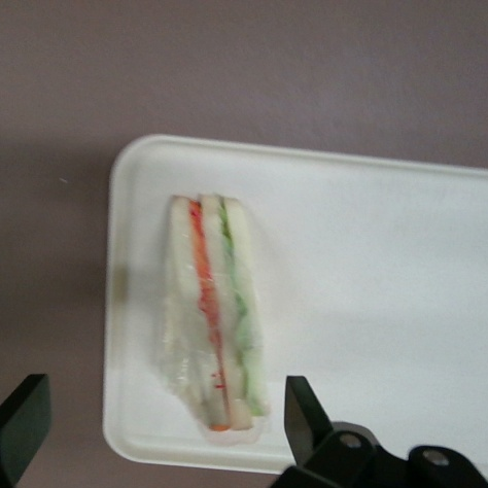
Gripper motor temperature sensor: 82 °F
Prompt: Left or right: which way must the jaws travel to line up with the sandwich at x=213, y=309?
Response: right

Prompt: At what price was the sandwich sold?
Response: The price of the sandwich cannot be determined from the photo.

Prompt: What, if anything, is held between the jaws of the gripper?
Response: Nothing

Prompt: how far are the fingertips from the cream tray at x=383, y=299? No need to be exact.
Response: 207 millimetres

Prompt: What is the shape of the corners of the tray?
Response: The visible corners of the tray are rounded.

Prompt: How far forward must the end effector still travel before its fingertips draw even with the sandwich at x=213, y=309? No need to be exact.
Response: 74 millimetres

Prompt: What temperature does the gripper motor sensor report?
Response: 82 °F

